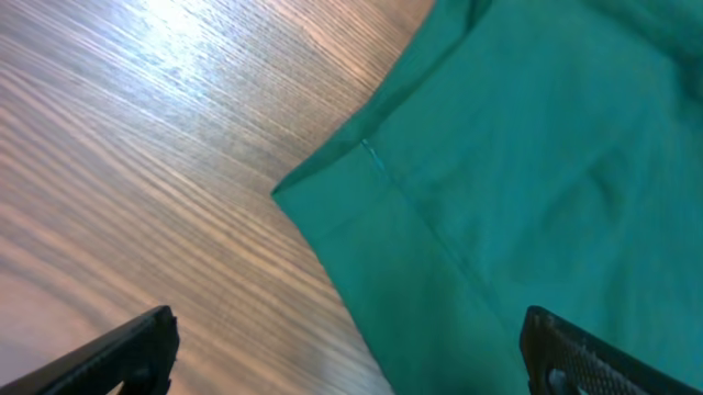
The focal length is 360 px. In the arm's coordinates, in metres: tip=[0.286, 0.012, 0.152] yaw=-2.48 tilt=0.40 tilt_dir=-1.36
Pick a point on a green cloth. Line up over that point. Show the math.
Green cloth: pixel (497, 196)
Where the gripper would land: (309, 226)
Error right in the image ≈ 0.142 m
Error up in the image ≈ 0.018 m
Image right, in the arm's axes = (cos(yaw), sin(yaw)) = (cos(-2.48), sin(-2.48)) = (-0.789, -0.614)
Image up, in the arm's axes = (-sin(yaw), cos(yaw)) = (0.614, -0.789)
Move = error right × image right + error up × image up = 0.142 × (-0.789, -0.614) + 0.018 × (0.614, -0.789) = (-0.101, -0.101) m
Goal = tip + move = (0.286, 0.012) + (-0.101, -0.101) = (0.185, -0.089) m
Distance to move = √((-0.101)² + (-0.101)²) = 0.143 m
Lined up before moving (within 0.02 m)? 0.143 ≥ 0.02, so no
